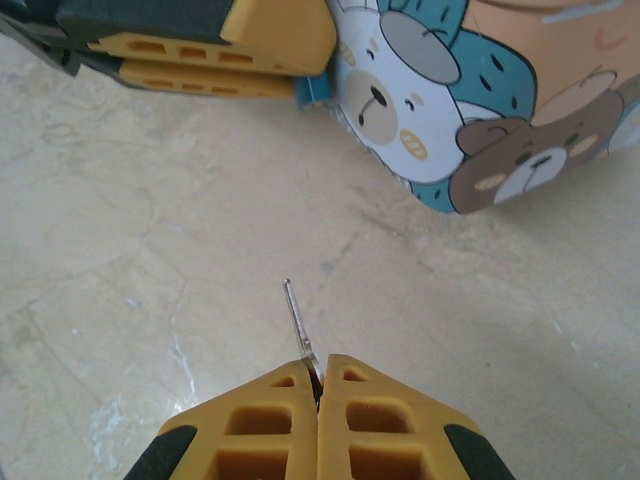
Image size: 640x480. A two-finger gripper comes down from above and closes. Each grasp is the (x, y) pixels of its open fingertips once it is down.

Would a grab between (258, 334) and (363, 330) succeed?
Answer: Yes

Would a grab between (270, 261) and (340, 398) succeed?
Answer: Yes

